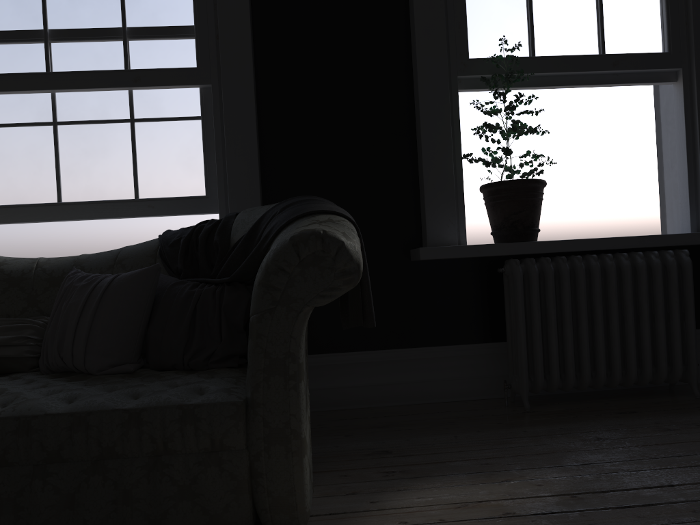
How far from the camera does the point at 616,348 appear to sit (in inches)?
130

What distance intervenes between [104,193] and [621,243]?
2.94 meters

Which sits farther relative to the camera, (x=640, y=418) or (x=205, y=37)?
(x=205, y=37)

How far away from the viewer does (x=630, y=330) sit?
331cm

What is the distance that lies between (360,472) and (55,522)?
111 centimetres

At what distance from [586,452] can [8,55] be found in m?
3.58

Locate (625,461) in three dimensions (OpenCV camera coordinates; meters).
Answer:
(1.08, 0.73, 2.38)

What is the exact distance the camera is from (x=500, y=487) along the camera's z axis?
2.17 meters

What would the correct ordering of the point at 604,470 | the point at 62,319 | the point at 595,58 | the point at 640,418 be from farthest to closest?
the point at 595,58, the point at 640,418, the point at 62,319, the point at 604,470

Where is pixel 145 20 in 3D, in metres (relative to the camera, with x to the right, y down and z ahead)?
(-1.15, -1.43, 3.41)

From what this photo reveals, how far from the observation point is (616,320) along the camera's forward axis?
3298 millimetres

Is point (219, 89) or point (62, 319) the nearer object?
point (62, 319)

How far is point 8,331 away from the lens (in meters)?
2.61

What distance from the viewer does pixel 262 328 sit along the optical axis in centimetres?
189

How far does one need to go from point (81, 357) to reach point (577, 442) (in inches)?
82.8

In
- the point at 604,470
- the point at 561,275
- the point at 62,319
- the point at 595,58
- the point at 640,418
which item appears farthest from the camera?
the point at 595,58

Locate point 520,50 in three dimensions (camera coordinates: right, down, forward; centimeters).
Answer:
(100, -132, 357)

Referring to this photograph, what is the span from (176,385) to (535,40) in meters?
2.85

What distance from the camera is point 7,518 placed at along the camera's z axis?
1820 mm

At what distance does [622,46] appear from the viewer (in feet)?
11.9

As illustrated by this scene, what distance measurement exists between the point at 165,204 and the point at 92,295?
1.09 metres

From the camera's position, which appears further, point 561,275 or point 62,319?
point 561,275

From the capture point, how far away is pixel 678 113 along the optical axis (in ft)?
12.0
